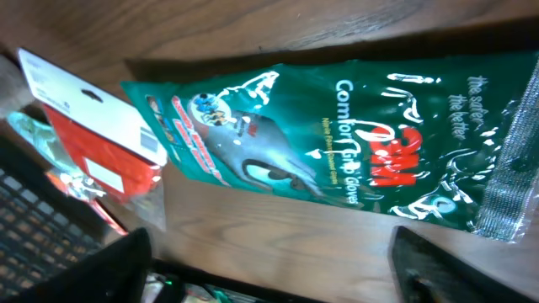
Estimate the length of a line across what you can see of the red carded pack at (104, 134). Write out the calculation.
Physical size ≈ 18.3 cm
Edge pixels: (55, 66), (146, 192)
Size in pixels = √((146 - 55)² + (192 - 66)²) = 155 px
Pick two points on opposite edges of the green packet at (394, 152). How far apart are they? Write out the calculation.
Physical size ≈ 28.0 cm
Edge pixels: (174, 162), (533, 146)
Size in pixels = √((533 - 174)² + (162 - 146)²) = 359 px
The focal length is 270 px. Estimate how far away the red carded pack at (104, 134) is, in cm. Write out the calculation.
Distance = focal length × physical size / size in pixels = 270 × 18.3 / 155 = 31.9 cm
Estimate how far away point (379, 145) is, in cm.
17.5
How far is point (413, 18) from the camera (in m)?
0.138
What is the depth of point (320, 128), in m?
0.185
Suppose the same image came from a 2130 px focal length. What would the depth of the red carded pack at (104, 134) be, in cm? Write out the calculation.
Distance = focal length × physical size / size in pixels = 2130 × 18.3 / 155 = 251.5 cm
